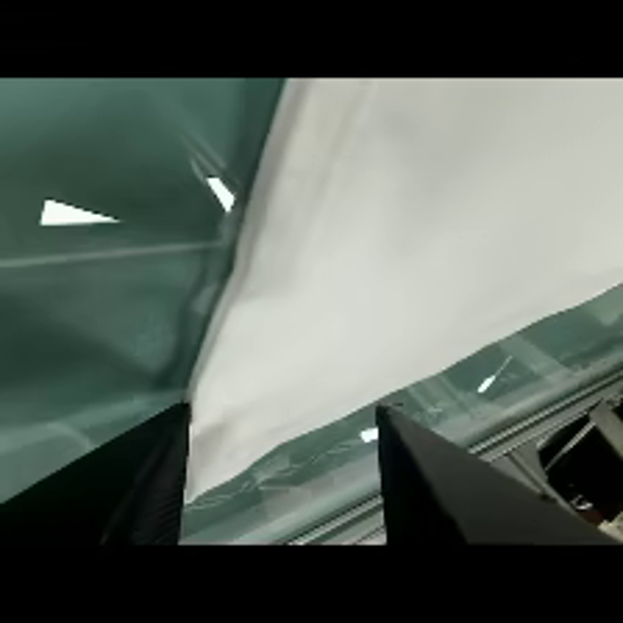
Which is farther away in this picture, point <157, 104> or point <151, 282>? point <151, 282>
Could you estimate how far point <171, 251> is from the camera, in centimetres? 14.4
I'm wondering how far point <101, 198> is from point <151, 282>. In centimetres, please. 2.7
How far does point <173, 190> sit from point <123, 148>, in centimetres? 1.6
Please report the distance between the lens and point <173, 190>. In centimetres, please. 13.2
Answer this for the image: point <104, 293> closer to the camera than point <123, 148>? no
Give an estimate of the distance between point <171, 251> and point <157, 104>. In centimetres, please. 3.6
